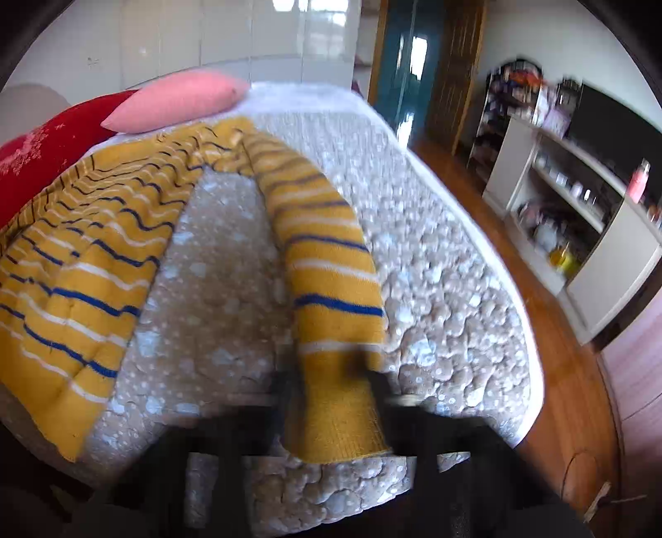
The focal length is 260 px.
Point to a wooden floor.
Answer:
[579, 413]

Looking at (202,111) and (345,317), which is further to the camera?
(202,111)

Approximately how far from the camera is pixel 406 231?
0.216 m

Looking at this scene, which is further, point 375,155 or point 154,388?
point 375,155

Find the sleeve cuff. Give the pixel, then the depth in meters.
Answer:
(339, 418), 0.098 meters

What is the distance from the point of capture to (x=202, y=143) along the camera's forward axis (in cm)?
26.8

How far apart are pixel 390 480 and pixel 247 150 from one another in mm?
350

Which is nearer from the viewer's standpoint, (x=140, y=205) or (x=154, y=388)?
(x=154, y=388)

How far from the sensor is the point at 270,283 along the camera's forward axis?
0.542 ft

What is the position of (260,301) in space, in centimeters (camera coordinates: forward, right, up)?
(15.6, -4.2, -1.0)

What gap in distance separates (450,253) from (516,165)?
152.0cm

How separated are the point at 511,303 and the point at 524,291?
1.162 meters

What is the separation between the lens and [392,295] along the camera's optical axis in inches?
6.56

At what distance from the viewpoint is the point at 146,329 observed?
5.29 inches

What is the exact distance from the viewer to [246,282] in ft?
0.538

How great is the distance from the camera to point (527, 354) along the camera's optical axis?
0.143 meters

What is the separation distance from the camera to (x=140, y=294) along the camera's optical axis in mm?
147

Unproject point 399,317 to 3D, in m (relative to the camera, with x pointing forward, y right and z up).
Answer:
(0.156, 0.046, -0.020)

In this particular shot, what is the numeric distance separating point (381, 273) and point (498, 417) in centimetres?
12.9
